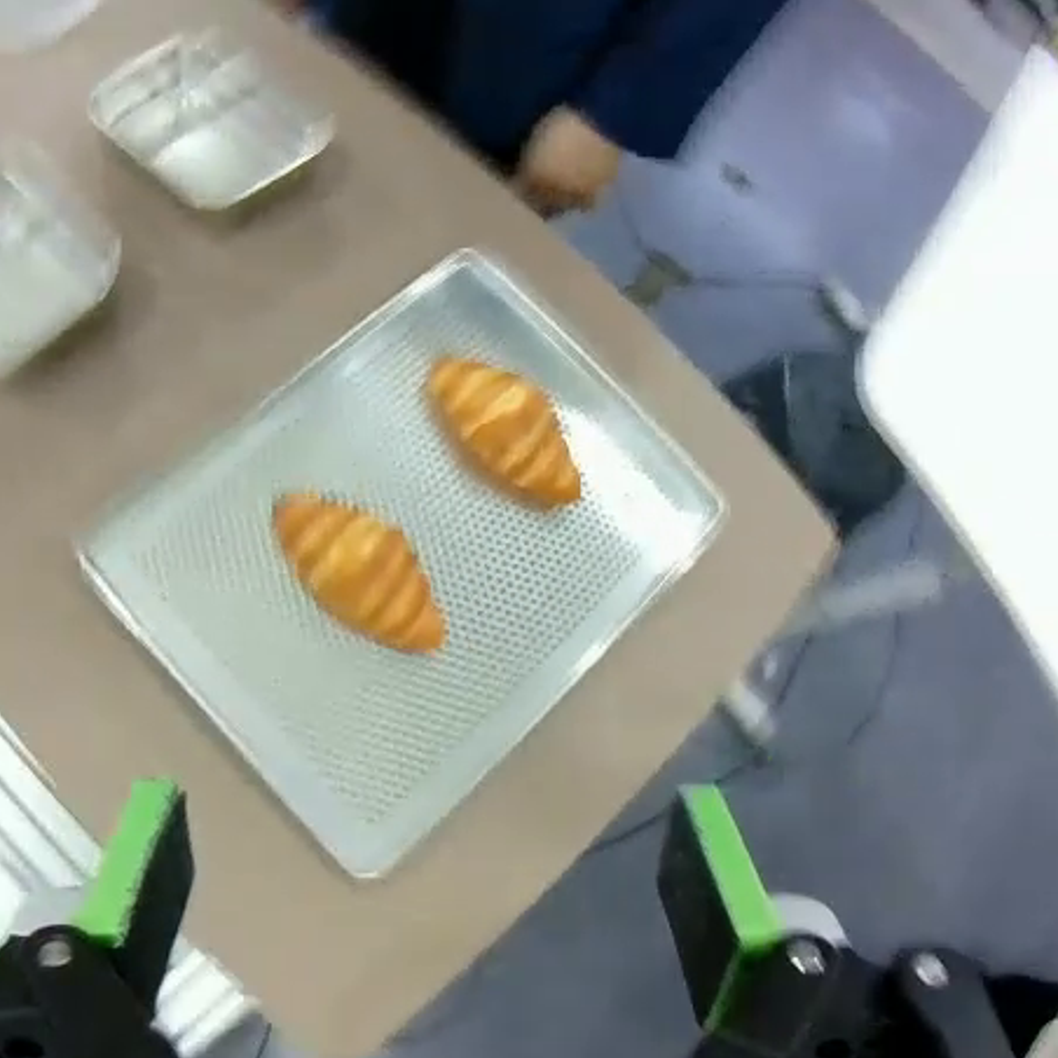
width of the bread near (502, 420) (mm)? 71 mm
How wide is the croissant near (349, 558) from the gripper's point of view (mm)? 70 mm
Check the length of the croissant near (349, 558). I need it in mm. 129 mm
